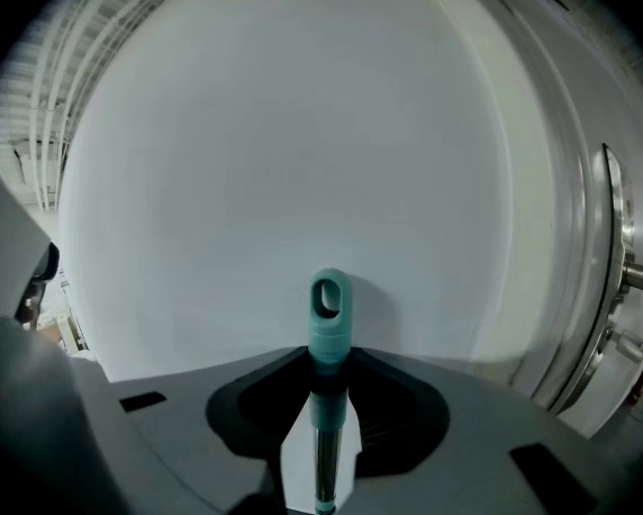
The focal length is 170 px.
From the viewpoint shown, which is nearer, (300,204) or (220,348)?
(300,204)

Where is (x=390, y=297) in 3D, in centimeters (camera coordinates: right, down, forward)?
(3.9, 2.3, 9.0)

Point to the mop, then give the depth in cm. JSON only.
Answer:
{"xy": [329, 306], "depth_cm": 9.6}

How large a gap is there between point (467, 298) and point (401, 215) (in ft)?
0.212

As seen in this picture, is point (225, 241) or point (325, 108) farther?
point (225, 241)

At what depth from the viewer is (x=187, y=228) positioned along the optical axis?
119mm

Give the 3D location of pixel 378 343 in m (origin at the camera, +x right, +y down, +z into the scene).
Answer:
(0.035, 0.054, 0.095)

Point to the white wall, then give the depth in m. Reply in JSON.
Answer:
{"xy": [311, 137], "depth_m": 0.088}

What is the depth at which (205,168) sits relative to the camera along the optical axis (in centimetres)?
10.8

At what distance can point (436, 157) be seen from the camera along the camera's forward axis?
0.074m

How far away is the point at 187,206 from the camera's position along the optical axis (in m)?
0.116

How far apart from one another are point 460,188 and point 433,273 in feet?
0.167

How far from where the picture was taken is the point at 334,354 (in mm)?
90

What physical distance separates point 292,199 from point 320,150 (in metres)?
0.033

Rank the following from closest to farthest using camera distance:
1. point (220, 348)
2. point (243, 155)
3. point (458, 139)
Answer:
point (458, 139), point (243, 155), point (220, 348)

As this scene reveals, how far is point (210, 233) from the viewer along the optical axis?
4.45 inches

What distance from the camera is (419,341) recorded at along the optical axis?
89 mm

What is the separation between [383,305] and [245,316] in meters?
0.095

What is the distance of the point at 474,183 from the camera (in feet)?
0.230

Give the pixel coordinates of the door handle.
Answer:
[637,278]
